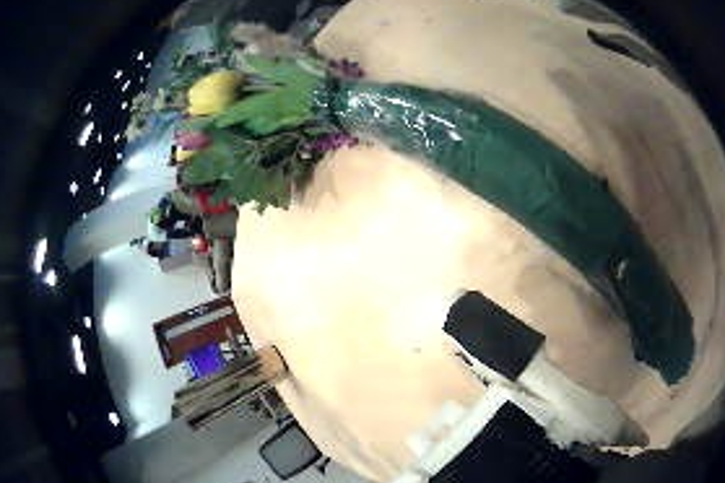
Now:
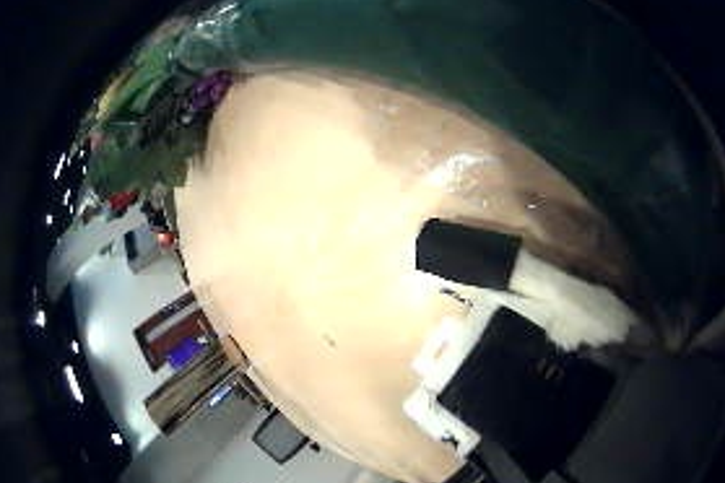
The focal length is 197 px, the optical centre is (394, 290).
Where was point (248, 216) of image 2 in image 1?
[360, 253]
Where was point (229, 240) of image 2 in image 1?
[326, 266]
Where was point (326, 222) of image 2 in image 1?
[441, 271]
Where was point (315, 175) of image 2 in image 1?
[439, 242]
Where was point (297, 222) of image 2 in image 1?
[416, 267]
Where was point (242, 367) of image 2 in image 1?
[278, 379]
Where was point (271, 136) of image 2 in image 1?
[401, 205]
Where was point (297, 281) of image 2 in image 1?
[401, 306]
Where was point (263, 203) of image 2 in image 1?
[383, 248]
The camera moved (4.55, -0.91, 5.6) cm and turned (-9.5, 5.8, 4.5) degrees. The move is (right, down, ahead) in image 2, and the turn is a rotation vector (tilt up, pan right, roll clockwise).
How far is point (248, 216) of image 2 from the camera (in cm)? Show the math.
In image 1: (360, 253)
Lens distortion: too large to triangulate
Depth by eye ≈ 10.7 cm
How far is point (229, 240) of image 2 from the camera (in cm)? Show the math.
In image 1: (326, 266)
Lens distortion: too large to triangulate
Depth by eye ≈ 13.8 cm
